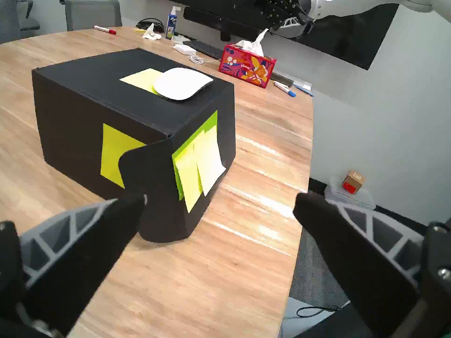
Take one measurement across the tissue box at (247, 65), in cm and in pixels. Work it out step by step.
Physical span ≈ 22.5 cm
Edge pixels: (222, 56), (271, 74)
Span in the image = √((271 − 222)² + (74 − 56)²) = 52 px
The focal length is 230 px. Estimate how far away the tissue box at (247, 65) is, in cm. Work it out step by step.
Distance = focal length × physical span ÷ span in the image = 230 × 22.5 ÷ 52 = 99.5 cm
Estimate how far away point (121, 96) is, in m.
0.26
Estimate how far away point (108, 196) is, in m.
0.30
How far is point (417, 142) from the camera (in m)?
1.32
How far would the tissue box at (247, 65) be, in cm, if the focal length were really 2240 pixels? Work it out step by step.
Distance = focal length × physical span ÷ span in the image = 2240 × 22.5 ÷ 52 = 969.2 cm
